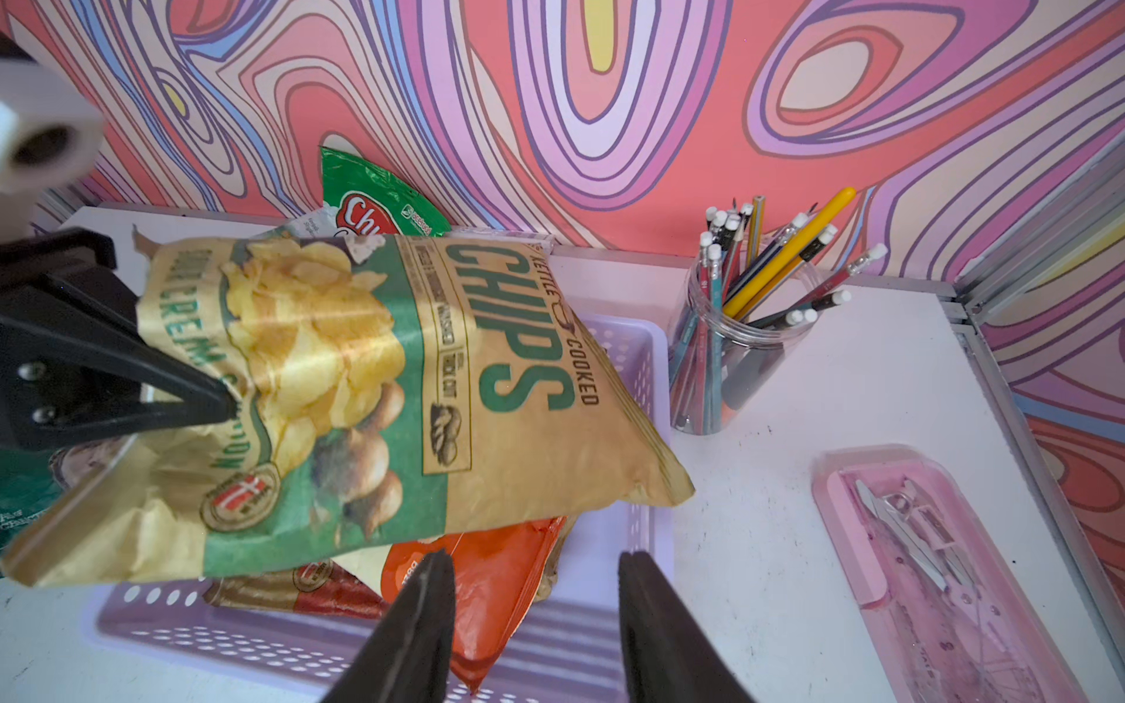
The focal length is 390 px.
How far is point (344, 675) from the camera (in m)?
0.062
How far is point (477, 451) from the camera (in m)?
0.183
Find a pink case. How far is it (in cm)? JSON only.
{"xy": [939, 633], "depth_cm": 27.4}
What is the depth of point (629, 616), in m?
0.087
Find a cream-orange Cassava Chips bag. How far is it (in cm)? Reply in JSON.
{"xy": [439, 408], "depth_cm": 18.4}
